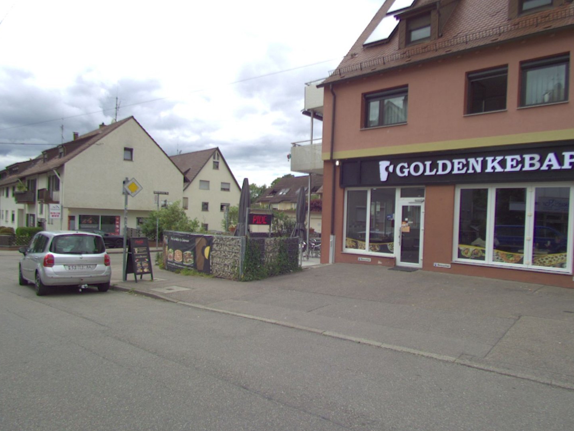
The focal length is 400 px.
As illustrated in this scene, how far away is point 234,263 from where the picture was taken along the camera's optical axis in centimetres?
1169

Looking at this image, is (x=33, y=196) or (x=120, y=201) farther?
(x=33, y=196)

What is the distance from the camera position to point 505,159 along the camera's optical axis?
11.4 meters

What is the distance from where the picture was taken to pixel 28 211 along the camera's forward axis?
38.6 metres

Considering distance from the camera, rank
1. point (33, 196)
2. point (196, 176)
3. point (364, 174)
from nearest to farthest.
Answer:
point (364, 174)
point (33, 196)
point (196, 176)

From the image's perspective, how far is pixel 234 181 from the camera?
2134 inches

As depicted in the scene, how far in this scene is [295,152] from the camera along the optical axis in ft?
56.0

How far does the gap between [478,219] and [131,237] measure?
93.2ft

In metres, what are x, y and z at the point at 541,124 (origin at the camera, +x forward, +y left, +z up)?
(10.69, -6.68, 2.31)

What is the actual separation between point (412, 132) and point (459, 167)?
1878 mm

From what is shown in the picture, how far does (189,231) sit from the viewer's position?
1435 centimetres

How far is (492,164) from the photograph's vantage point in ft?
37.9

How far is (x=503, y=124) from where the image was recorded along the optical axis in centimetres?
1126

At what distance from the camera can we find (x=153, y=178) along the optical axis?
35.0 metres

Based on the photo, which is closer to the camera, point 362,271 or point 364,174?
point 362,271

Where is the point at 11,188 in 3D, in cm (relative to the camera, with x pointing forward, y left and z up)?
(4493, 3148, 295)

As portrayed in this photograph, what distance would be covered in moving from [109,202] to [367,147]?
25302 millimetres

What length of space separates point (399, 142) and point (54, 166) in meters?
29.4

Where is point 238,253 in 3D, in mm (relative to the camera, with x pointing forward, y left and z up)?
(11583, 1427, -1066)

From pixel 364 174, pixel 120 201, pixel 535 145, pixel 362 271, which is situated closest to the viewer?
pixel 535 145

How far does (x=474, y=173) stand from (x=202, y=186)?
4253 centimetres

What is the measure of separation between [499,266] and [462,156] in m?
3.26

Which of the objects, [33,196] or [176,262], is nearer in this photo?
[176,262]
